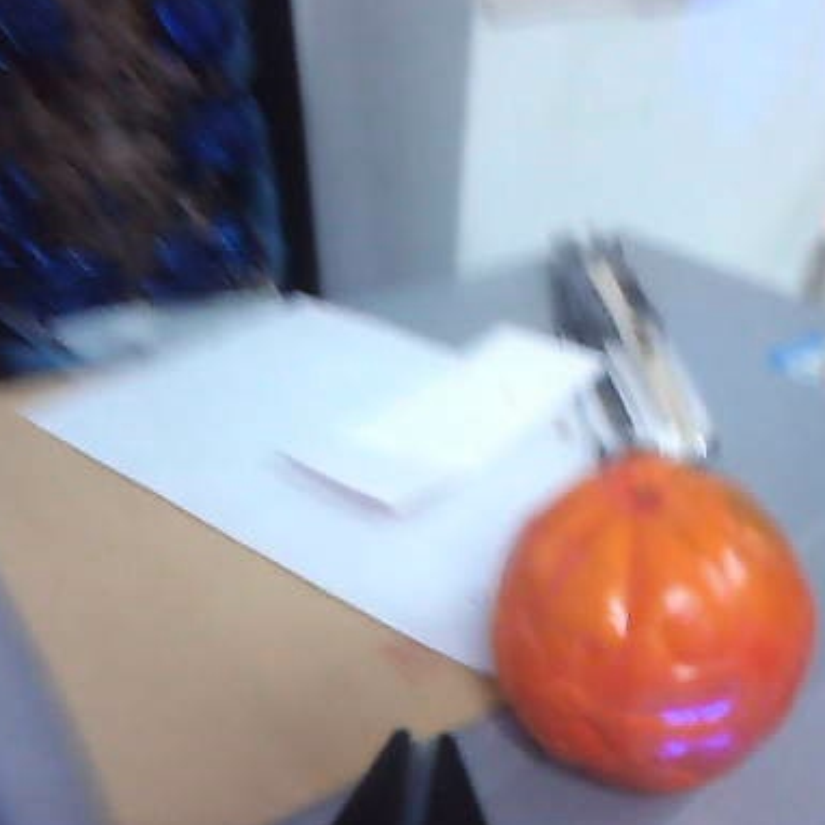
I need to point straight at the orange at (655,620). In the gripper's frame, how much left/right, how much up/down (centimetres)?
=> 3.7 cm right / 6.8 cm down
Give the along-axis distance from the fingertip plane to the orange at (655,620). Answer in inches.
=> About 3.4 in
